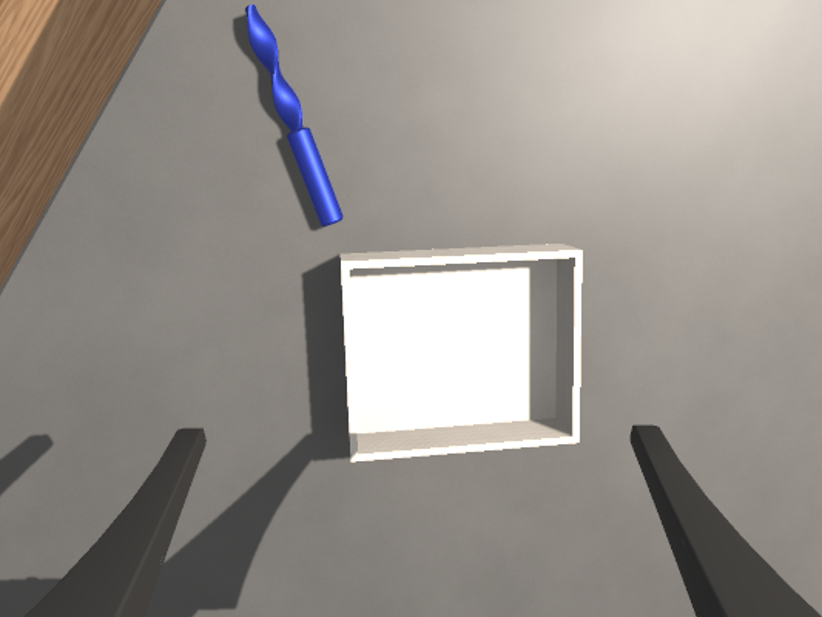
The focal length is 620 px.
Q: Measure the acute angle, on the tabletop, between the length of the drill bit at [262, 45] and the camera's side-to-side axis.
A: 70°
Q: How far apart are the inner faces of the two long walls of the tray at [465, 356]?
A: 7.0 centimeters
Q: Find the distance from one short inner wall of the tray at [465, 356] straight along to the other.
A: 8.3 centimeters
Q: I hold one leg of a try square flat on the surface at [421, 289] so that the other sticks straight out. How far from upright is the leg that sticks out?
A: 0°
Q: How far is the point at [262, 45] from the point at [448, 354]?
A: 13.4 centimeters
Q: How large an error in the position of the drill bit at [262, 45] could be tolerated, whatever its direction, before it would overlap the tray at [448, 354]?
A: 1.2 centimeters
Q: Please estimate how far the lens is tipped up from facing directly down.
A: 14°
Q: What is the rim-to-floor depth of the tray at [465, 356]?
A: 1.9 centimeters
